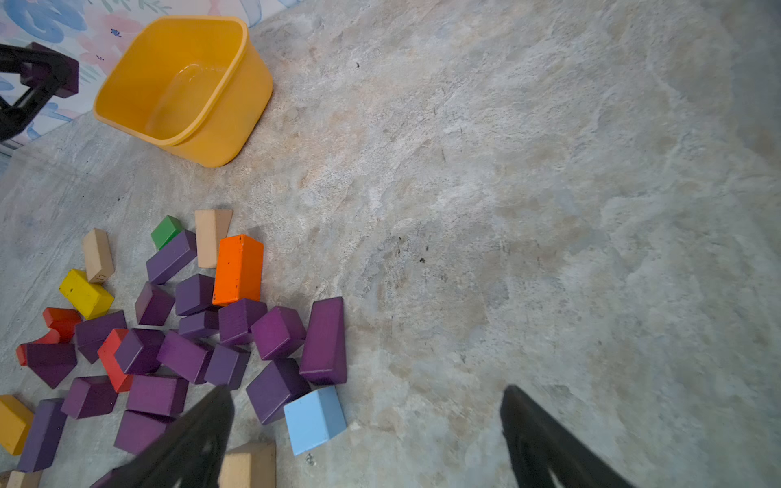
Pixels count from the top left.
Please say distance from gripper finger tip until the orange block at (240,258).

23.5 cm

Determine whether the green block at (169,227) is within 60 cm of the end-effector fingertips.

Yes

In the direction the fingers point, how far is the small purple brick at (278,385) ahead of the jaws?

9.0 cm

Based on this wrist cam shot, is the small purple brick at (278,385) left of where the TCP is now?

Yes

